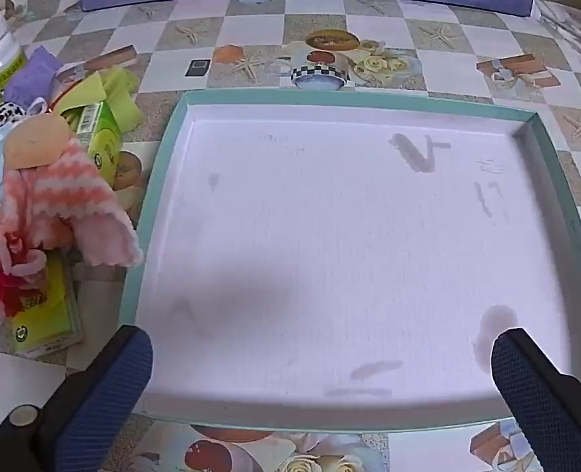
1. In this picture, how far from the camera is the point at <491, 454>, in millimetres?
196 mm
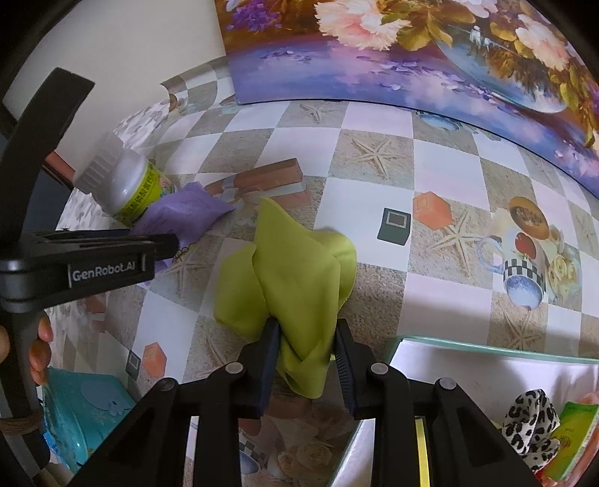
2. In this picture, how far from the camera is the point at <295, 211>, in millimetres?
163 mm
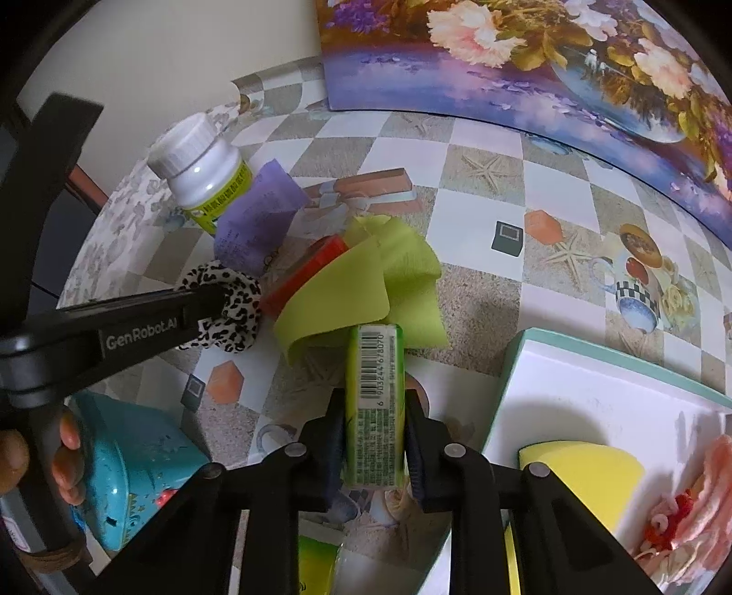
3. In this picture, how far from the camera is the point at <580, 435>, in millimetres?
118 mm
